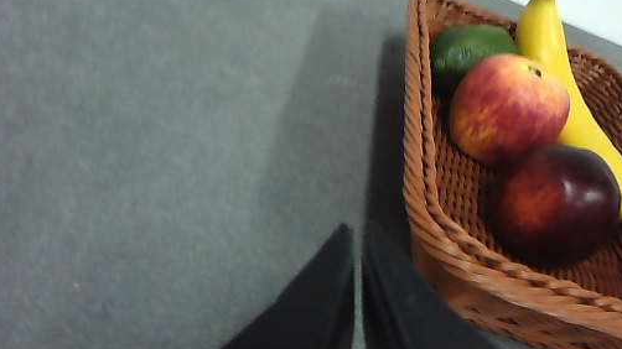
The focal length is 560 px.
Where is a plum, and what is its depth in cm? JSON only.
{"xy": [556, 202], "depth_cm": 28.0}
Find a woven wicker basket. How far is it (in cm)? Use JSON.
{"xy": [537, 308], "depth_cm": 22.0}
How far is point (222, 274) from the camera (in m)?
0.24
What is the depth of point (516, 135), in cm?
33.9
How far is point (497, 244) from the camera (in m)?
0.31
